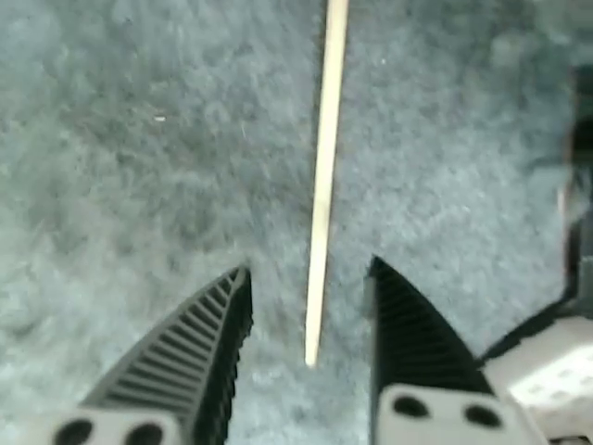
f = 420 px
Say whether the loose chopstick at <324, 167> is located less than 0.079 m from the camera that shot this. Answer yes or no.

No

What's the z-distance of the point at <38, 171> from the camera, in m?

0.146 m

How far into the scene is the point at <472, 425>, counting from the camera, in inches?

2.8 in

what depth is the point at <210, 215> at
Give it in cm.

14.9 cm

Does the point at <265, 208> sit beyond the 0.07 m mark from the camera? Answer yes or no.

Yes

